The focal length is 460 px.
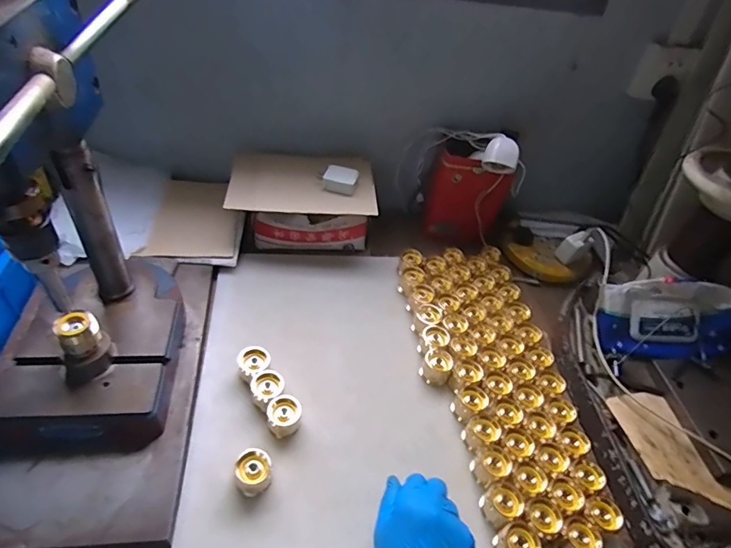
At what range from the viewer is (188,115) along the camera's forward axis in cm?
86.6

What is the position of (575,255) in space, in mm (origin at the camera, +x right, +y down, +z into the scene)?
(387, -34, 860)

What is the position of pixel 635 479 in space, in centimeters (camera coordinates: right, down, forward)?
(33.2, 25.3, 57.7)

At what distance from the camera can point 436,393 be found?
65.5cm

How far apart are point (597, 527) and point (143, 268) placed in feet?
2.25

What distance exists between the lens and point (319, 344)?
0.71 metres

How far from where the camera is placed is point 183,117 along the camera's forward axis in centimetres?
86.2

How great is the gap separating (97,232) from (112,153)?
15.21 inches

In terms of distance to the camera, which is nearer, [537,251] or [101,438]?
[101,438]

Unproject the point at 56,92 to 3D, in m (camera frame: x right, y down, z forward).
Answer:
(-0.231, -0.135, 0.331)

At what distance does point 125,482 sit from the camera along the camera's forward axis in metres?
0.49

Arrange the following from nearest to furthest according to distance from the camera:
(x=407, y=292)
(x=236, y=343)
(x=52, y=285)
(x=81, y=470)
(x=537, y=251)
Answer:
(x=52, y=285) → (x=81, y=470) → (x=236, y=343) → (x=407, y=292) → (x=537, y=251)

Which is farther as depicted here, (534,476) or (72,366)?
(534,476)

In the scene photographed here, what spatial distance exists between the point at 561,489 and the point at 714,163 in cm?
48.2

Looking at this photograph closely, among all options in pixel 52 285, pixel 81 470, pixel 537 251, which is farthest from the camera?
pixel 537 251

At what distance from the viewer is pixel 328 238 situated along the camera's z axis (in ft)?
2.64

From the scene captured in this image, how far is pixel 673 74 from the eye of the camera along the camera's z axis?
77.3 centimetres

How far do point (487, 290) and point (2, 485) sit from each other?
0.69 metres

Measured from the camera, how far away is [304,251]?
2.697 feet

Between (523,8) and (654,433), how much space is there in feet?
2.12

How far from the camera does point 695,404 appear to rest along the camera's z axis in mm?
626

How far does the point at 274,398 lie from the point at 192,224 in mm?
360

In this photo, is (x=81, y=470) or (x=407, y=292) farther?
(x=407, y=292)
